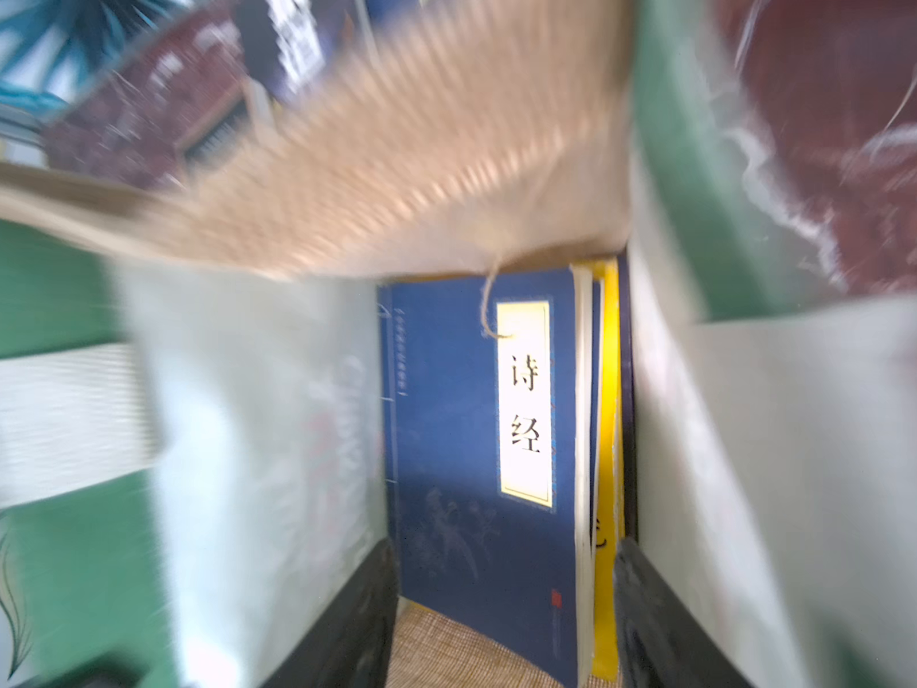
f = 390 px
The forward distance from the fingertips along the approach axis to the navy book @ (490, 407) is 0.104 m.
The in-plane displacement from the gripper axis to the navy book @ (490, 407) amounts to 0.007 m to the left and 0.033 m down.
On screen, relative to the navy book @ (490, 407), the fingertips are lower.
